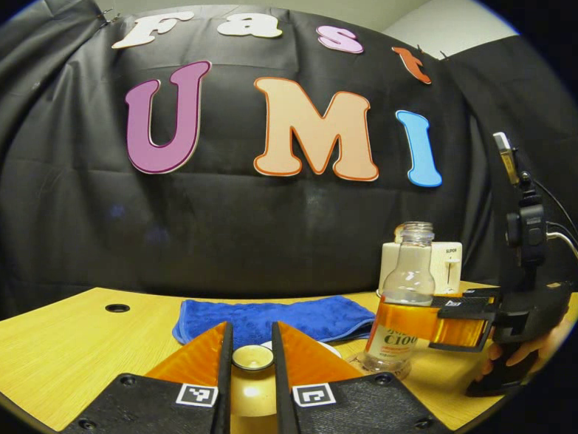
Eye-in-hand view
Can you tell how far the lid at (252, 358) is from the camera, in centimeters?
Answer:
It's about 11.2 cm away.
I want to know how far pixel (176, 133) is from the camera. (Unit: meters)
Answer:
It's roughly 0.453 m from the lens.
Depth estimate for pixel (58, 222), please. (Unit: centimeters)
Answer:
It's 39.3 cm away.
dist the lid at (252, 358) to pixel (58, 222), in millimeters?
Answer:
Straight line: 642 mm.
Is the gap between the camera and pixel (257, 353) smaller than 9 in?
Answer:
Yes.
